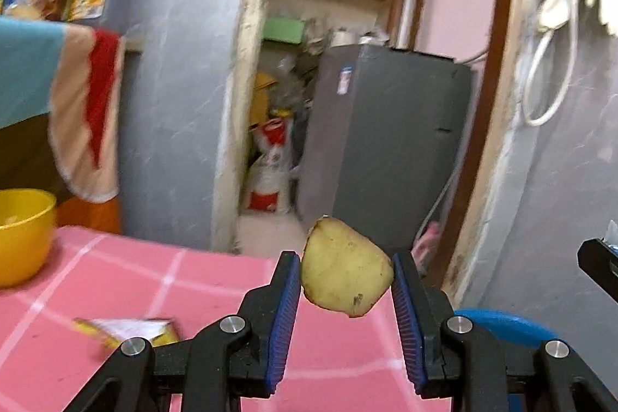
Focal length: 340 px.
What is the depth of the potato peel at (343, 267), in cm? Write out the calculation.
Physical size ≈ 3.0 cm
Opposite edges: (318, 306), (364, 236)
Size in the image = √((364 - 318)² + (306 - 236)²) = 84 px
Distance = focal length × physical size / size in the image = 340 × 3.0 / 84 = 12.1 cm
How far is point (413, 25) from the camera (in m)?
1.79
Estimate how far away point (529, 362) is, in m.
0.07
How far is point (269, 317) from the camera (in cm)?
8.2
